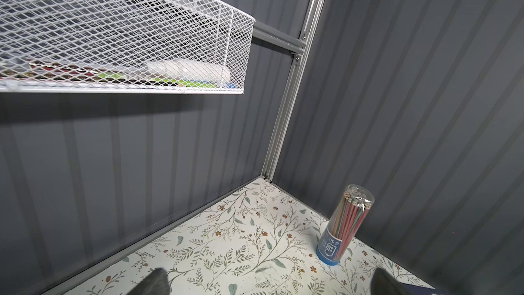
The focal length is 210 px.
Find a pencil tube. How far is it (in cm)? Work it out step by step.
Location: (346, 225)
Opposite edges: (321, 260), (363, 188)
Size in the image = √((363 - 321)² + (260 - 188)²) = 83 px
Physical size ≈ 20.9 cm
Depth = focal length × physical size / size in the image = 210 × 20.9 / 83 = 52.9 cm
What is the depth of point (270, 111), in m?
0.707
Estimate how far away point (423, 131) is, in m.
0.554
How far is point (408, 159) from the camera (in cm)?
58.7
